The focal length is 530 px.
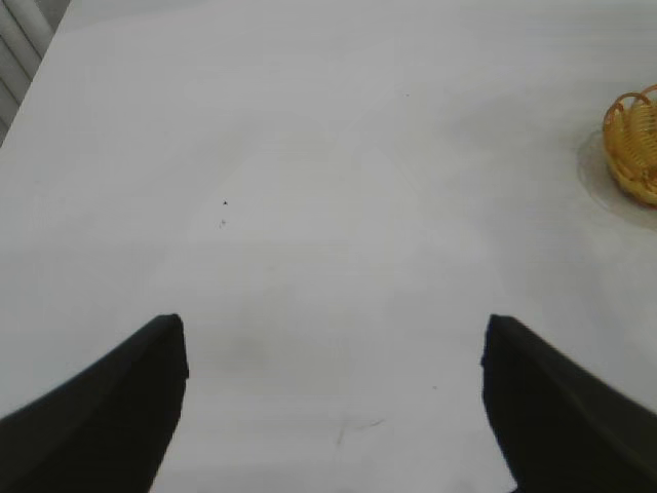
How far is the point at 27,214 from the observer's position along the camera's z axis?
412 millimetres

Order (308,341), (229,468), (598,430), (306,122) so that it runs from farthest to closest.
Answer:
(306,122)
(308,341)
(229,468)
(598,430)

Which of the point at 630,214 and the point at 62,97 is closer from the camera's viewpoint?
the point at 630,214

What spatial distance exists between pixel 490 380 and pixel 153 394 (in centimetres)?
7.1

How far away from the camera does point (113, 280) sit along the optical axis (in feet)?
1.246

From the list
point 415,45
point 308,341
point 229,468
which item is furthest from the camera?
point 415,45

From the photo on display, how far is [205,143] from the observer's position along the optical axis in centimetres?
45.9

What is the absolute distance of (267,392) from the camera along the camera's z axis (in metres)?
0.337

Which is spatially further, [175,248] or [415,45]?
[415,45]

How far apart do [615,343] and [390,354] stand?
152 mm

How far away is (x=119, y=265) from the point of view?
0.387 metres

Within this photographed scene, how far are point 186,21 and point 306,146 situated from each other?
0.219 meters

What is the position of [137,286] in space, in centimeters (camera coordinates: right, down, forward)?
(-14.1, 3.8, 37.8)

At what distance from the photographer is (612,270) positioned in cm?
39.3

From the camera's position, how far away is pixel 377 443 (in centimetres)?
32.1

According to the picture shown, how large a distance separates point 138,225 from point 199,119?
0.396 feet

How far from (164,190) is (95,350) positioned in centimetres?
13.7

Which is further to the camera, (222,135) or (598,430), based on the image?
(222,135)

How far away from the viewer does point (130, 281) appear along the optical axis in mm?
380

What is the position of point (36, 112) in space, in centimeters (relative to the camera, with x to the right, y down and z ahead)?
(-26.6, -10.7, 47.7)

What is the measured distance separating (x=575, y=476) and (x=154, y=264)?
351 millimetres

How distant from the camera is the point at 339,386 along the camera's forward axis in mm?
340

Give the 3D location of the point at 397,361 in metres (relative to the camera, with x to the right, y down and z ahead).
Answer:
(0.041, 0.085, 0.350)
